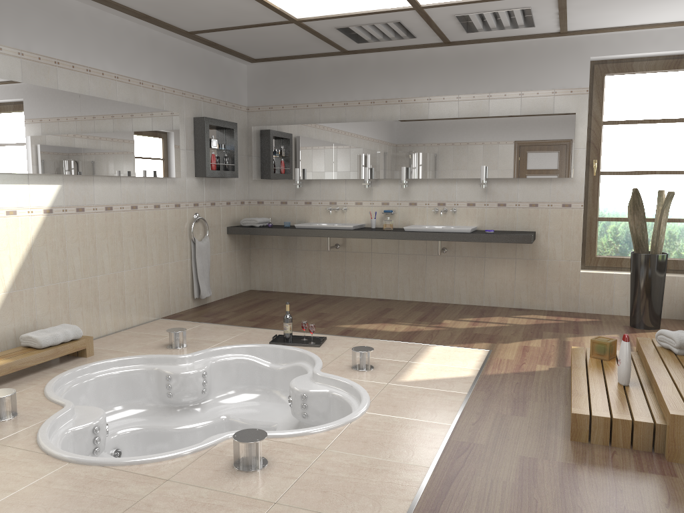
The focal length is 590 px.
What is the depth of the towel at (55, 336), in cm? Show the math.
Endpoints: (20, 344), (81, 329)
Real size ≈ 42.9 cm
Size in the image = √((81 - 20)² + (344 - 329)²) = 63 px
Distance from the camera = focal length × real size / size in the image = 590 × 42.9 / 63 = 401.8 cm
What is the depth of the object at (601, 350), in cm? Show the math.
Endpoints: (590, 348), (616, 348)
Real size ≈ 16.8 cm
Size in the image = 616 - 590 = 26 px
Distance from the camera = focal length × real size / size in the image = 590 × 16.8 / 26 = 381.2 cm
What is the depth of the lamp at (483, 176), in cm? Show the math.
Endpoints: (484, 165), (483, 188)
Real size ≈ 22.7 cm
Size in the image = √((484 - 483)² + (188 - 165)²) = 23 px
Distance from the camera = focal length × real size / size in the image = 590 × 22.7 / 23 = 582.3 cm
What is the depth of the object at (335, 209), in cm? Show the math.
Endpoints: (327, 210), (346, 207)
Real size ≈ 21.3 cm
Size in the image = √((346 - 327)² + (210 - 207)²) = 19 px
Distance from the camera = focal length × real size / size in the image = 590 × 21.3 / 19 = 661.4 cm
